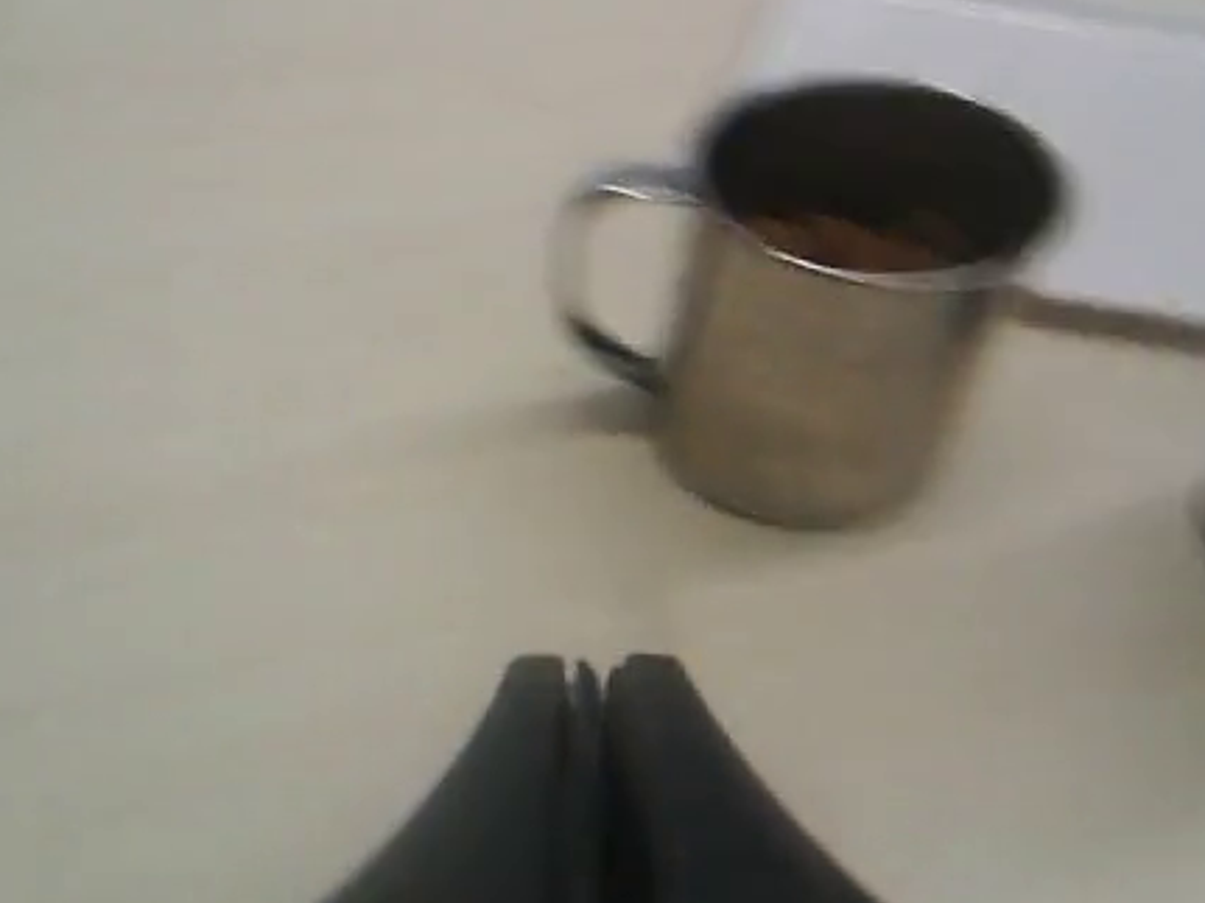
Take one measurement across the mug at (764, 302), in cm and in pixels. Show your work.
Physical span: about 9.6 cm
Edges: (676, 476), (876, 82)
Span in pixels = sqrt((876 - 676)^2 + (476 - 82)^2) = 442 px
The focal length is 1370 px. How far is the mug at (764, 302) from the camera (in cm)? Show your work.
Distance = focal length * physical span / span in pixels = 1370 * 9.6 / 442 = 29.8 cm
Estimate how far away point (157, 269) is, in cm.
35.9
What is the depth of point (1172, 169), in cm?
42.1
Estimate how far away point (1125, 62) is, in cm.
46.8
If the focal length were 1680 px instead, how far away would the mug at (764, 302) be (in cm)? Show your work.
Distance = focal length * physical span / span in pixels = 1680 * 9.6 / 442 = 36.5 cm
